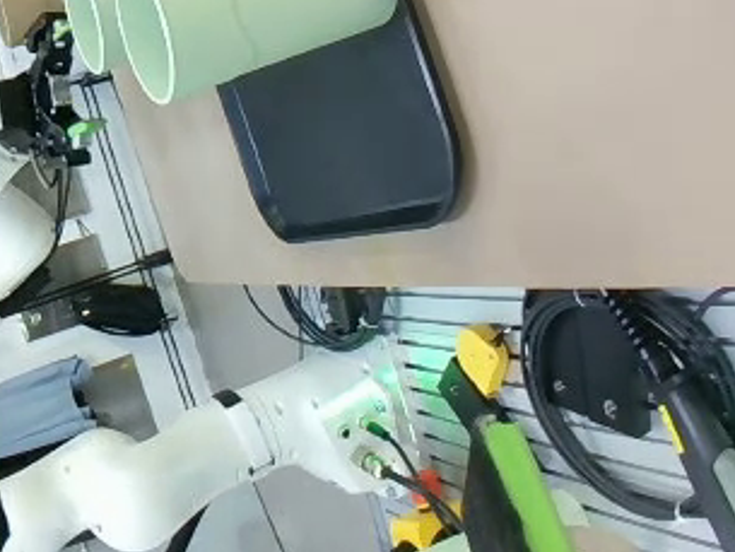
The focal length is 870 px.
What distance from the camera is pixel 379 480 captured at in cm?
104.3

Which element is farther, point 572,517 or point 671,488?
point 572,517

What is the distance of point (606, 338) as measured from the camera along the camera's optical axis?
69.0 centimetres

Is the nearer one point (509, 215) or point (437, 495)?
point (509, 215)

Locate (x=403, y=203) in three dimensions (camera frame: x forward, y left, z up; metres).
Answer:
(0.612, -0.026, 0.050)

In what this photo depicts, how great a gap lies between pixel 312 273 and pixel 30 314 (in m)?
3.376

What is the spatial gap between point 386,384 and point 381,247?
0.401 meters

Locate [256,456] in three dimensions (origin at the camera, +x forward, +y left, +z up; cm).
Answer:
(101.5, 12.6, -21.4)

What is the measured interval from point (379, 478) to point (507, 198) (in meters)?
0.607

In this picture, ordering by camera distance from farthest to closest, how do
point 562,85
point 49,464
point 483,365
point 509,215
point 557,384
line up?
point 49,464 > point 483,365 > point 557,384 > point 509,215 > point 562,85

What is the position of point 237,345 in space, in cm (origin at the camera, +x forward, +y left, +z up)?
(386.0, 57.0, -31.3)

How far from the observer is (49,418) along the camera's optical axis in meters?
3.779

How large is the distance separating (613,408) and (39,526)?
61.2cm

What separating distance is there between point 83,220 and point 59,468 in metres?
3.295

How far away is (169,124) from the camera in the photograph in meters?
0.999

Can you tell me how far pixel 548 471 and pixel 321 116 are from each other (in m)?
0.415

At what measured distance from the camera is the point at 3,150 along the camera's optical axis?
81.6cm

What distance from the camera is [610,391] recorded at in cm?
70.4

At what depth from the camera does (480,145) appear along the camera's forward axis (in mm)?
517

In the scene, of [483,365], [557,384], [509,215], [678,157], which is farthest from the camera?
[483,365]

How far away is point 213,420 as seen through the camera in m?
1.006

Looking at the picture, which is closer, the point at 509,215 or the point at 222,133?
the point at 509,215

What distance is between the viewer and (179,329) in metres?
4.251
